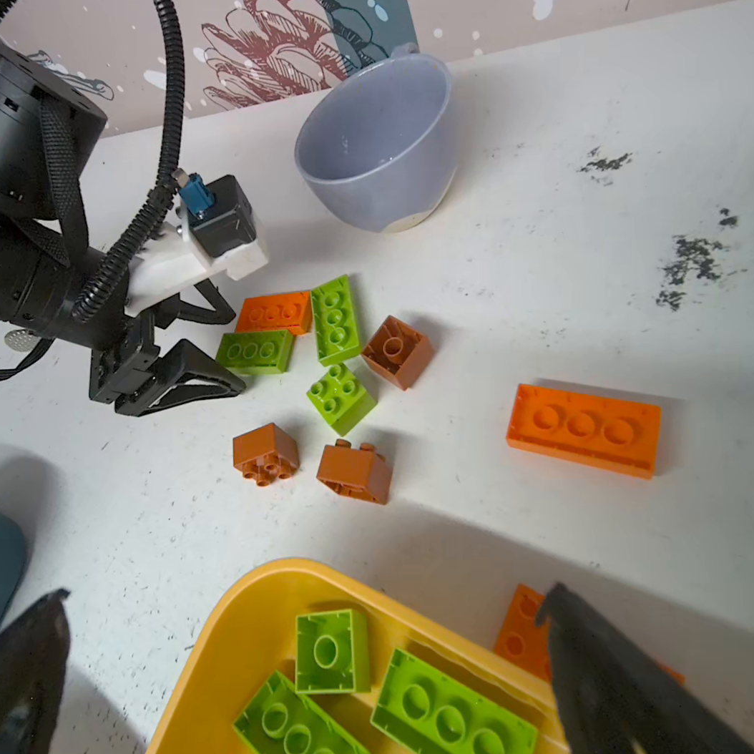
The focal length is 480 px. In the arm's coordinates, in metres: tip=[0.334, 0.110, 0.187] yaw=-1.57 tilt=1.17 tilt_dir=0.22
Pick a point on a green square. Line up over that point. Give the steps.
Green square: pixel (333, 632)
Going straight down, the gripper lands at: (477, 680)
Gap right in the image ≈ -0.064 m
Gap up in the image ≈ 0.020 m
Image right, in the arm's axes = (cos(yaw), sin(yaw)) = (cos(-1.57), sin(-1.57)) = (0.001, -1.000)
Image up, in the arm's axes = (-sin(yaw), cos(yaw)) = (1.000, 0.001)
Move = gap right × image right + gap up × image up = -0.064 × (0.001, -1.000) + 0.020 × (1.000, 0.001) = (0.020, 0.064) m
Goal = tip + move = (0.334, 0.110) + (0.020, 0.064) = (0.354, 0.174) m
Length of the move = √(0.020² + 0.064²) = 0.067 m
Lined up before the move (within 0.02 m)? 0.067 ≥ 0.02, so no
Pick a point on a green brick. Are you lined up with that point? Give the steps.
Green brick: pixel (433, 713)
Going straight down, the gripper lands at: (477, 680)
Gap right in the image ≈ -0.022 m
Gap up in the image ≈ -0.011 m
Image right, in the arm's axes = (cos(yaw), sin(yaw)) = (cos(-1.57), sin(-1.57)) = (0.001, -1.000)
Image up, in the arm's axes = (-sin(yaw), cos(yaw)) = (1.000, 0.001)
Move = gap right × image right + gap up × image up = -0.022 × (0.001, -1.000) + (-0.011) × (1.000, 0.001) = (-0.011, 0.022) m
Goal = tip + move = (0.334, 0.110) + (-0.011, 0.022) = (0.323, 0.132) m
Length of the move = √((-0.011)² + 0.022²) = 0.025 m
Lined up (within 0.02 m)? 0.025 ≥ 0.02, so no
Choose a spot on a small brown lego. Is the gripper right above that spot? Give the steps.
Small brown lego: pixel (356, 471)
Going straight down, the gripper lands at: (477, 680)
Gap right in the image ≈ -0.041 m
Gap up in the image ≈ 0.089 m
Image right, in the arm's axes = (cos(yaw), sin(yaw)) = (cos(-1.57), sin(-1.57)) = (0.001, -1.000)
Image up, in the arm's axes = (-sin(yaw), cos(yaw)) = (1.000, 0.001)
Move = gap right × image right + gap up × image up = -0.041 × (0.001, -1.000) + 0.089 × (1.000, 0.001) = (0.089, 0.041) m
Goal = tip + move = (0.334, 0.110) + (0.089, 0.041) = (0.423, 0.151) m
Length of the move = √(0.089² + 0.041²) = 0.098 m
Lined up (within 0.02 m)? 0.098 ≥ 0.02, so no
